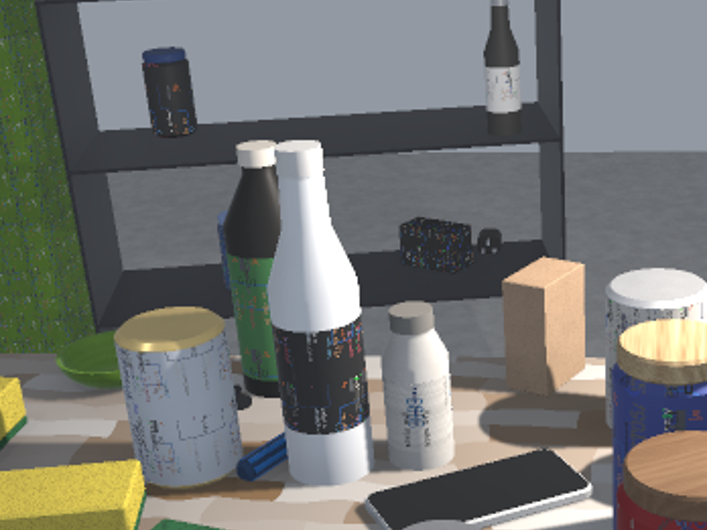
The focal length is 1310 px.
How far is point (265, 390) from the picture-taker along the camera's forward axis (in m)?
1.046

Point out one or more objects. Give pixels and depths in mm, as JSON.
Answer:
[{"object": "bottle", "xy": [317, 329], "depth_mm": 862}]

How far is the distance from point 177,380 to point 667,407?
1.096 ft

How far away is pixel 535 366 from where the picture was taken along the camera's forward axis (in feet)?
3.283

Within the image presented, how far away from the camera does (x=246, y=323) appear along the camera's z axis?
1032mm

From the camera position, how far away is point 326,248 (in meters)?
0.859

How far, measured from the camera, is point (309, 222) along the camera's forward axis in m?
0.853

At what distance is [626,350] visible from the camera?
0.741m

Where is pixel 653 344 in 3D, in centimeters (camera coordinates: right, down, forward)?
(17.3, 4.5, 74.6)

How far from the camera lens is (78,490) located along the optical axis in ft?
2.839

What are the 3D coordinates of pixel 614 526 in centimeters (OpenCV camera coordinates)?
(16.1, 16.1, 78.9)

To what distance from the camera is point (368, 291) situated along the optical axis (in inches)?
93.61
